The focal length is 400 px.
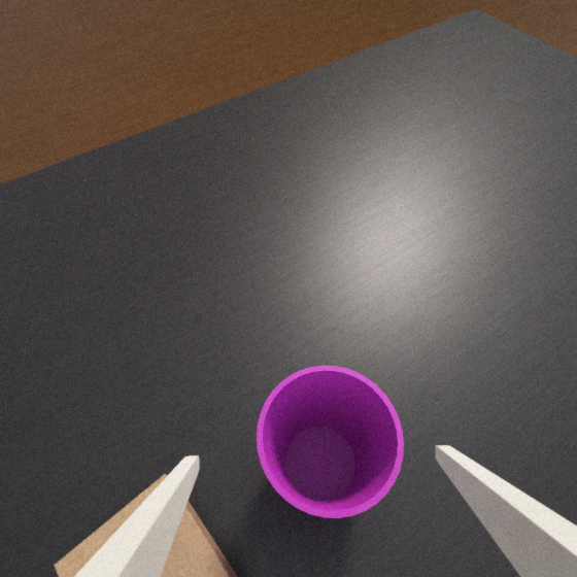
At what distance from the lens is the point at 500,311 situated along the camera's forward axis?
33.0 centimetres

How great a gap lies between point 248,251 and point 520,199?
0.28 meters

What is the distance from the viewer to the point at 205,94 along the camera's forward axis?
7.086 feet

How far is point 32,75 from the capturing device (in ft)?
7.43

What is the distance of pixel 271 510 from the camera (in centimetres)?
25.2

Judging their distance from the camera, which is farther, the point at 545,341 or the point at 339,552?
the point at 545,341

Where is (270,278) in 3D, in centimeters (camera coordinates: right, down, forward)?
(-1.6, -0.8, 34.9)

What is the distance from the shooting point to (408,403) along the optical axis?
289 millimetres

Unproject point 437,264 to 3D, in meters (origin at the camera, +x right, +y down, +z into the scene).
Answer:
(0.132, -0.021, 0.357)

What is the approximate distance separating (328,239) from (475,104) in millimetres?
286

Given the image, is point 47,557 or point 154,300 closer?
point 47,557

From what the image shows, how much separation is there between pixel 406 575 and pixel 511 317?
0.671ft

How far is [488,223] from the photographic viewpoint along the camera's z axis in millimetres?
384

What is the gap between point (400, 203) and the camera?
0.40 metres

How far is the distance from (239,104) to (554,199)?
36.4 centimetres

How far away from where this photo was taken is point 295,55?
2381 mm

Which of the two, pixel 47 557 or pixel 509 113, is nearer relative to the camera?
pixel 47 557

